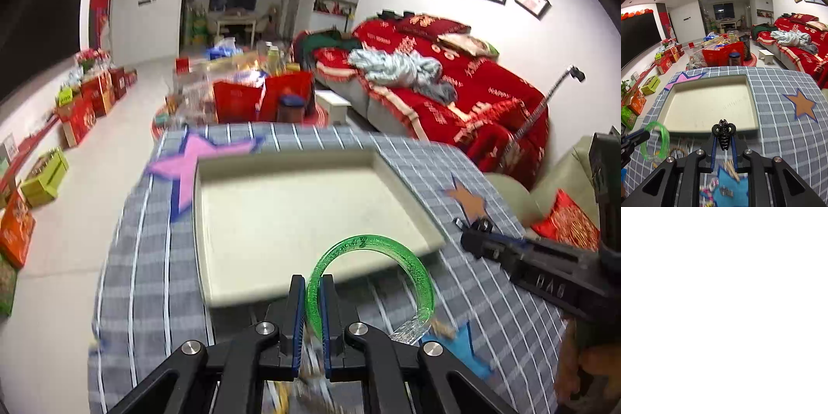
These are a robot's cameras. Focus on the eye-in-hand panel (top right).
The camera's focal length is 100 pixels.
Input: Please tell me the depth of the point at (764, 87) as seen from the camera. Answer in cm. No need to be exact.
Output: 33 centimetres
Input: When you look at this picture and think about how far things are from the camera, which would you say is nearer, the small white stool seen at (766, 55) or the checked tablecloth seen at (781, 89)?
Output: the checked tablecloth
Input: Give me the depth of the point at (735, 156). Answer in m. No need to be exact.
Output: 0.07 metres
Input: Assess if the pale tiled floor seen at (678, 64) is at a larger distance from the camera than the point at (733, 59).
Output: yes
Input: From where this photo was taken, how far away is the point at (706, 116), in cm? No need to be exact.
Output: 27 centimetres
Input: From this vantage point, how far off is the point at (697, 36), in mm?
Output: 3705 millimetres
